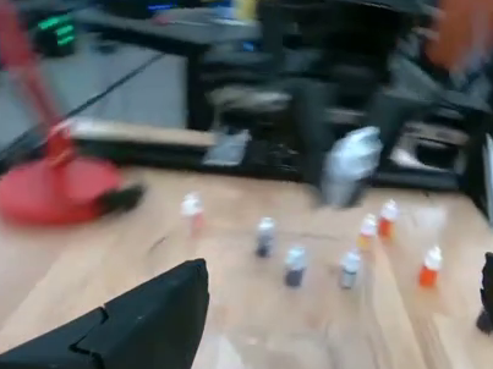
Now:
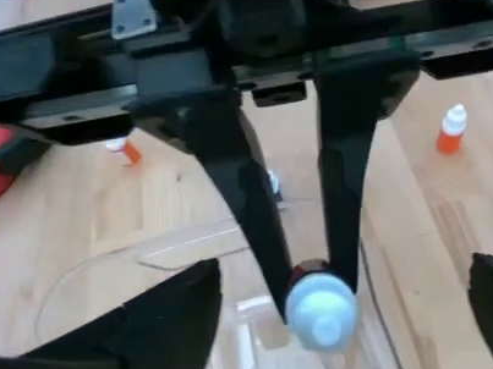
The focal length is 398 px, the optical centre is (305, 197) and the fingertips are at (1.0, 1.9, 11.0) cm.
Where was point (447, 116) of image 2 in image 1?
[428, 255]
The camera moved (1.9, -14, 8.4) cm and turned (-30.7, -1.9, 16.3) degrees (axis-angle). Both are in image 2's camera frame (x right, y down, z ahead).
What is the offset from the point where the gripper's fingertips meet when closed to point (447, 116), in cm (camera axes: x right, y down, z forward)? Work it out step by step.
Same point in image 1: (428, 255)
Lens distortion: small
With the camera's turn undone = (428, 255) rotated by (30.7, 1.9, -16.3) degrees = (435, -10)
Parallax in y = -10 - 116 = -126 px
Pixels from centre = -10 - 197 = -207 px
Depth = (focal length * move down - pixels from centre * move ahead) / parallax = (398 * (-14) - (-207) * 8.4) / (-126) = (-5572 - (-1738.8)) / (-126) = -3833.2 / (-126) = 30.4 cm
Right of the camera = (x - centre x) * depth / focal length = (447 - 305) * 30.4 / 398 = 10.8 cm
Down from the camera = (y - centre y) * depth / focal length = (116 - 197) * 30.4 / 398 = -6.2 cm
Offset = (right, down, depth) - fingertips = (10.8, -6.2, 30.4) - (1.0, 1.9, 11.0) = (9.8, -8.1, 19.4) cm
Between the fingers? no
